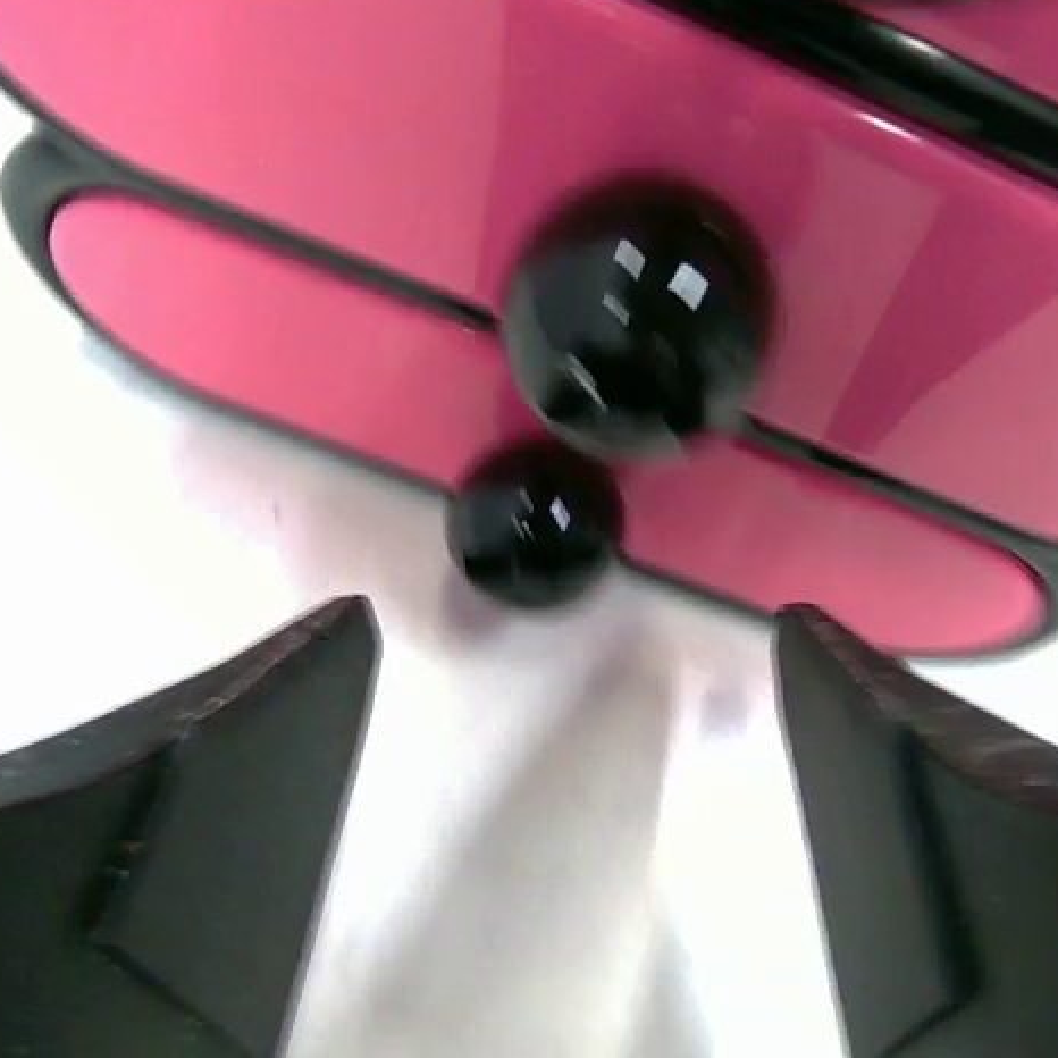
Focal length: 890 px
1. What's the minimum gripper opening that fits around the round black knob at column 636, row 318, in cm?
2.8 cm
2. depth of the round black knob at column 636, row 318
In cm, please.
8.8 cm
